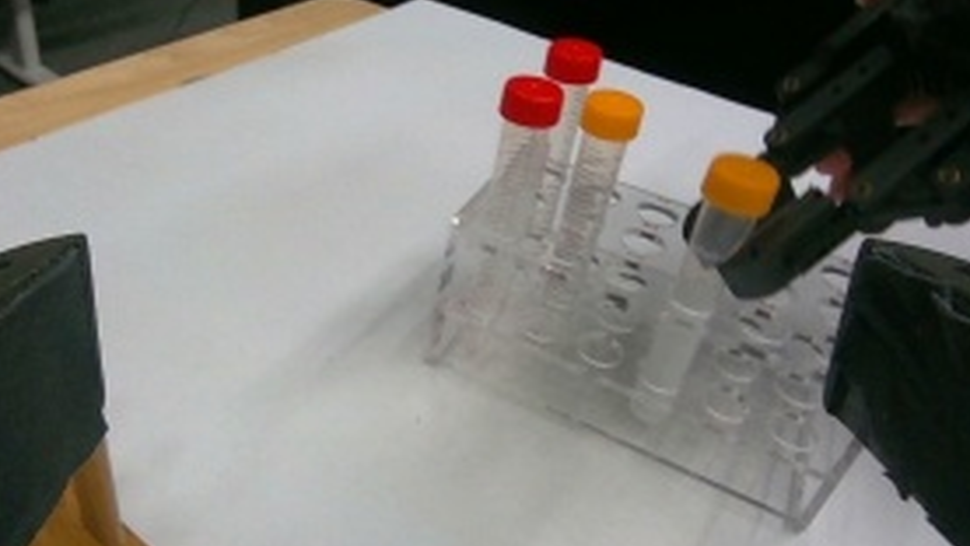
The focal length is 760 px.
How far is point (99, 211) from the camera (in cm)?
38.9
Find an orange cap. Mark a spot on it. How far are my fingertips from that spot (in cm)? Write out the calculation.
Where the fingertips would meet: pixel (456, 289), depth: about 11.4 cm
Orange cap: pixel (740, 187), depth: about 23.0 cm
Ahead = object depth - fingertip depth = 23.0 - 11.4 = 11.6 cm
Right of the fingertips: about 9.6 cm
Down from the fingertips: about -2.3 cm
Total distance = sqrt(ahead^2 + right^2 + down^2) = sqrt(11.6^2 + 9.6^2 + (-2.3)^2) = 15.2 cm
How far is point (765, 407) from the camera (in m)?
0.260
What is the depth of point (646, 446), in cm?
29.1
